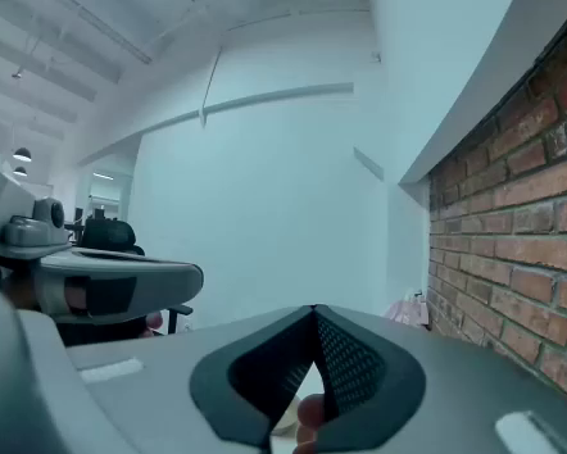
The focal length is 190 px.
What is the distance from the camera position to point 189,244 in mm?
1462

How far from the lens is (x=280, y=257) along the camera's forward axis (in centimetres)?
117.9

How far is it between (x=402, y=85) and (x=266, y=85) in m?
1.022

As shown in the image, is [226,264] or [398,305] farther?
[226,264]

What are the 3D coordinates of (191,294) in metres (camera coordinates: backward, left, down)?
(-0.140, 0.069, 0.050)

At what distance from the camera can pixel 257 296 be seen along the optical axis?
1.228 m

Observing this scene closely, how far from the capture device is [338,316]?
93mm

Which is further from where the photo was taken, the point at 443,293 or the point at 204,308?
the point at 204,308

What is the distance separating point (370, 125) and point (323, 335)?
3.504 feet

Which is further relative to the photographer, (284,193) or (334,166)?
(284,193)

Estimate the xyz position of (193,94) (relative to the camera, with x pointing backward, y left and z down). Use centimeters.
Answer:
(-150.5, 87.2, -118.3)

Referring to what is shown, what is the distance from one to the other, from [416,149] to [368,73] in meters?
0.810

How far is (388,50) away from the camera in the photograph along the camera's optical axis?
2.305 ft

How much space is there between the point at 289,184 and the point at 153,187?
134.6 cm

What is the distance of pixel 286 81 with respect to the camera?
45.90 inches

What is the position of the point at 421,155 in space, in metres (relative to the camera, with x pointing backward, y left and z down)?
(-0.476, -0.419, -0.218)

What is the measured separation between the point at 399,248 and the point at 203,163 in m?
1.461

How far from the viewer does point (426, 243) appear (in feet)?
2.443

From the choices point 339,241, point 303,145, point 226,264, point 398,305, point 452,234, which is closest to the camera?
point 452,234

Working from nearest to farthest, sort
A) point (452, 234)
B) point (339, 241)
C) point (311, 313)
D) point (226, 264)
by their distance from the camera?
point (311, 313) → point (452, 234) → point (339, 241) → point (226, 264)

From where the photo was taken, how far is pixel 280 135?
3.986ft

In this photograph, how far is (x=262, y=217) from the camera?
4.055 feet

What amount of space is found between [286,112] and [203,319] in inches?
64.02
